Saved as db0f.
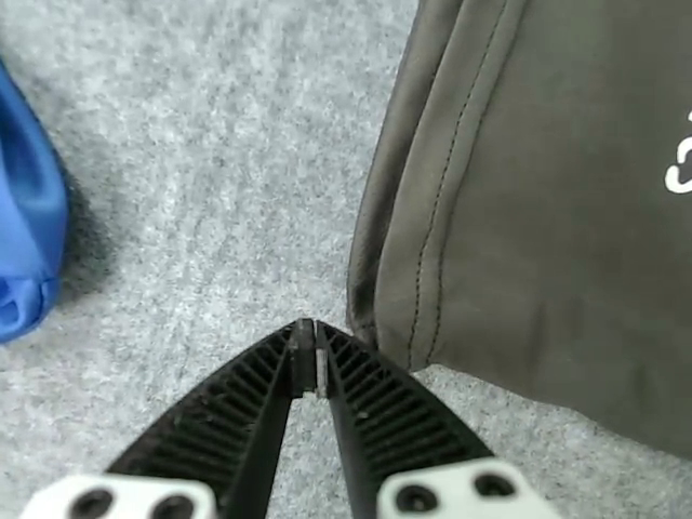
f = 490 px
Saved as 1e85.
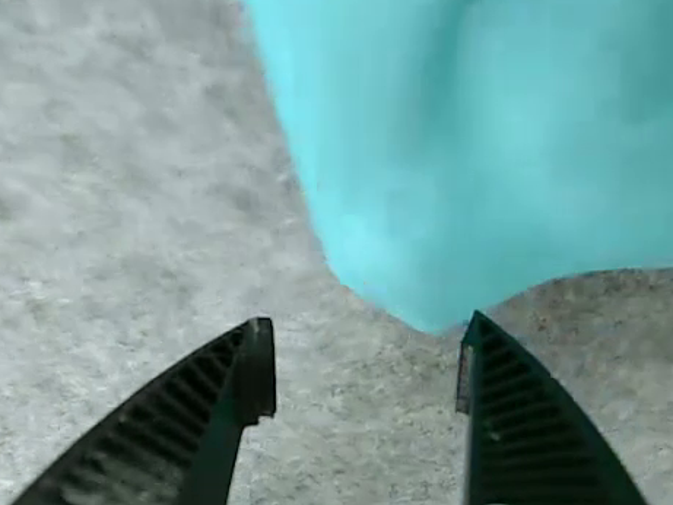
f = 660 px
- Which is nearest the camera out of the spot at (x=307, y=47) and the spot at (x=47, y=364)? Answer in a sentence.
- Looking at the spot at (x=307, y=47) and the spot at (x=47, y=364), the camera sits closer to the spot at (x=307, y=47).
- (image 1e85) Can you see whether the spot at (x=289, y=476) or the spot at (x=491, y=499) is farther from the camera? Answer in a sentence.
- Of the spot at (x=289, y=476) and the spot at (x=491, y=499), the more remote from the camera is the spot at (x=289, y=476).
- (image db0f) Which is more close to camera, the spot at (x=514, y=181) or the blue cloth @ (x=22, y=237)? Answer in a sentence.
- In the comparison between the spot at (x=514, y=181) and the blue cloth @ (x=22, y=237), the closer to the camera is the blue cloth @ (x=22, y=237).
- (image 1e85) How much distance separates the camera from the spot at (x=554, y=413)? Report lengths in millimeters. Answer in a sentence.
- Seen from the camera, the spot at (x=554, y=413) lies at a depth of 103 millimetres.
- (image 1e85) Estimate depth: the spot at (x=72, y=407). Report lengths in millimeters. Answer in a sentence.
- The spot at (x=72, y=407) is at a depth of 219 millimetres.
